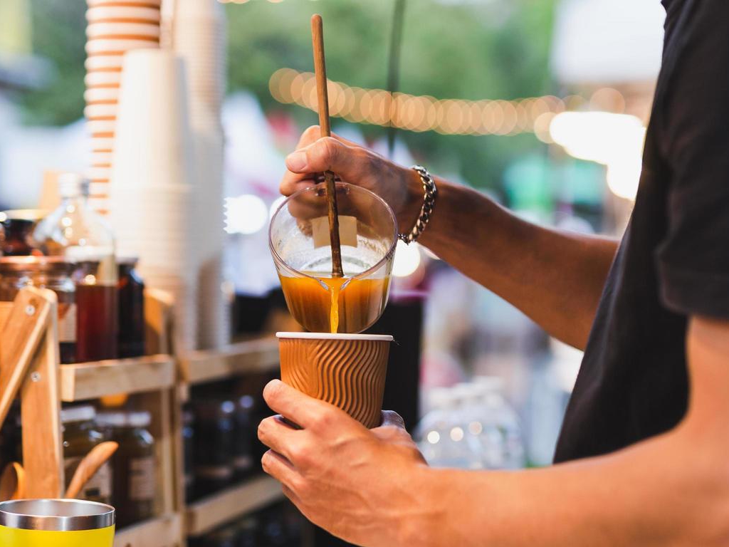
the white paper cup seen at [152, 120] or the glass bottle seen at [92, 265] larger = glass bottle
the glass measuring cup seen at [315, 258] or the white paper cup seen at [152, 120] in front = glass measuring cup
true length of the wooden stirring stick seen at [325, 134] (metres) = 0.18
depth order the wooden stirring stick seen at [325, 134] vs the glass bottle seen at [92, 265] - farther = glass bottle
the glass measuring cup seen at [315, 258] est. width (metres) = 0.08
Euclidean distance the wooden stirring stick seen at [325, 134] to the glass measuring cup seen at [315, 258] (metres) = 0.11
